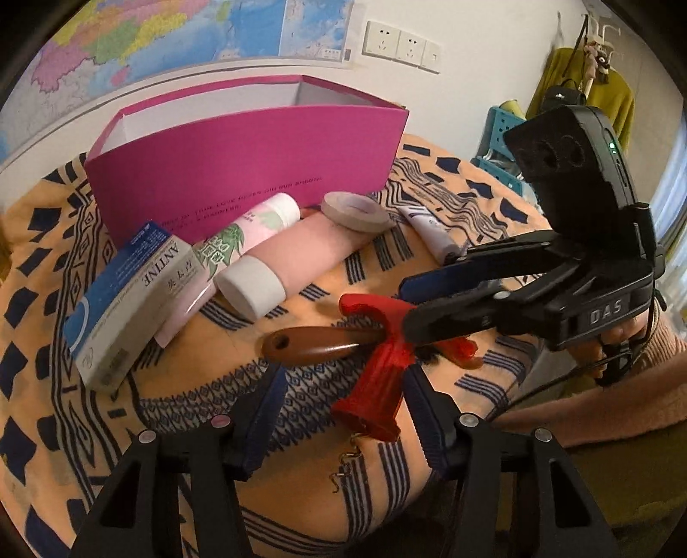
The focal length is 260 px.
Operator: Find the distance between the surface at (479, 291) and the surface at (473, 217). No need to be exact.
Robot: 211 mm.
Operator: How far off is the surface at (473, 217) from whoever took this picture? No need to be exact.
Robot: 275 mm.
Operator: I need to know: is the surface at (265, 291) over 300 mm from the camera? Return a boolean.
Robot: False
